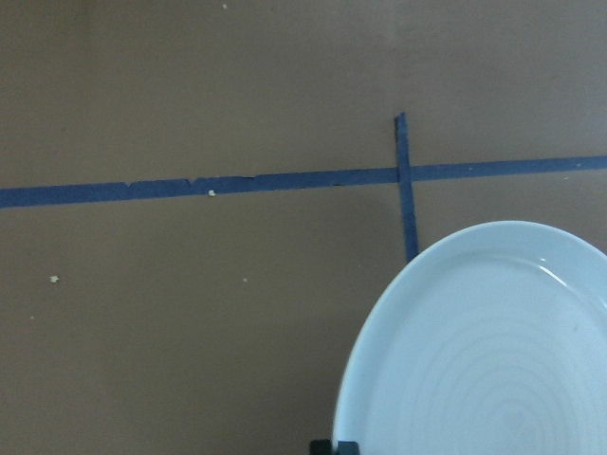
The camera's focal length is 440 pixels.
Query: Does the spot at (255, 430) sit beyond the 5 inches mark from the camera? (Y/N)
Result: Y
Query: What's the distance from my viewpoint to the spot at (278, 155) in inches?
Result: 10.3 inches or so.
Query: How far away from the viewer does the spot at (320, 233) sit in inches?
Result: I'd estimate 10.5 inches.
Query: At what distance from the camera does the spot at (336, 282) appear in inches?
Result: It's 10.5 inches away.
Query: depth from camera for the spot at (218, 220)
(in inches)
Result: 9.8 inches, roughly.
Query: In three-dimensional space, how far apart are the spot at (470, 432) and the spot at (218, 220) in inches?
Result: ~6.4 inches
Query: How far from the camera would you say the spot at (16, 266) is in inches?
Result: I'd say 8.6 inches.
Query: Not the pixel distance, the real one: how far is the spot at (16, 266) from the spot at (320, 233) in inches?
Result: roughly 6.3 inches
